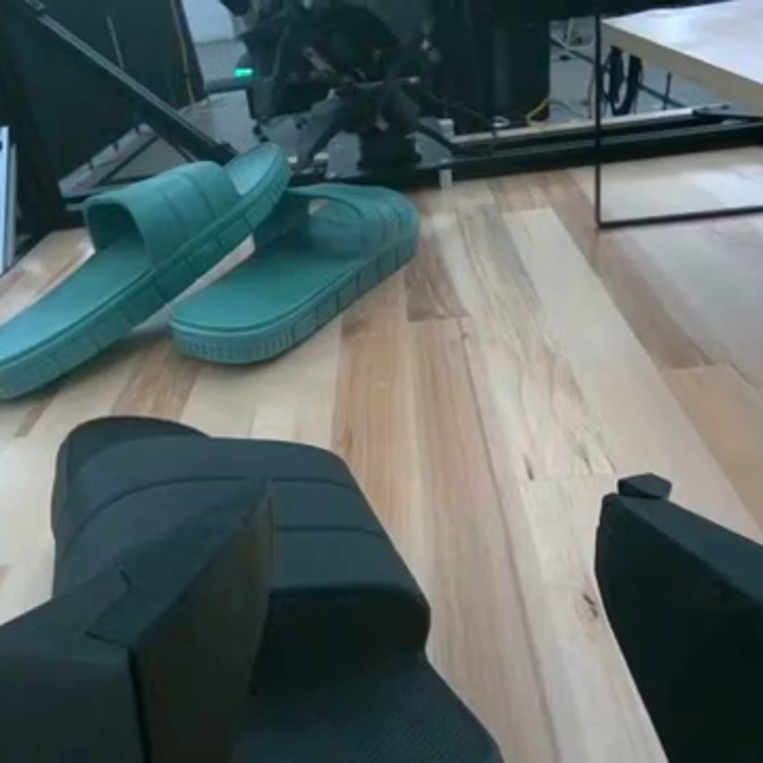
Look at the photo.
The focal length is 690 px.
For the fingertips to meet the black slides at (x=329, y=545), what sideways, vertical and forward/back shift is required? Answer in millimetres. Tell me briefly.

Travel 20 mm left, 45 mm down and 56 mm forward.

